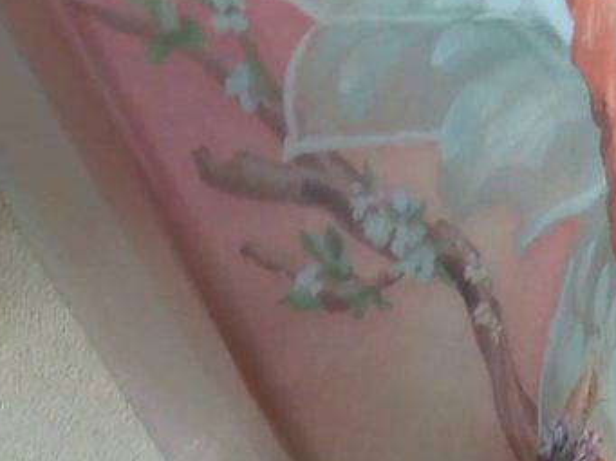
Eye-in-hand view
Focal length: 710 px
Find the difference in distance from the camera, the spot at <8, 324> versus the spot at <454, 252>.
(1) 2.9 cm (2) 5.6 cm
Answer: 2
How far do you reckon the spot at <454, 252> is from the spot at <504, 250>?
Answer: 0.8 cm
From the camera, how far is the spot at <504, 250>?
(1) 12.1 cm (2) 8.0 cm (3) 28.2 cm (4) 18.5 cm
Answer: 2
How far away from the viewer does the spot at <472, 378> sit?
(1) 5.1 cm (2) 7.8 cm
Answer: 2
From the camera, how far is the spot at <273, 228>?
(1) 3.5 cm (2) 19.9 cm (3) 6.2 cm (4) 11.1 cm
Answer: 3
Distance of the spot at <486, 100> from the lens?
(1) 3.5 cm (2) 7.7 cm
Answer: 2
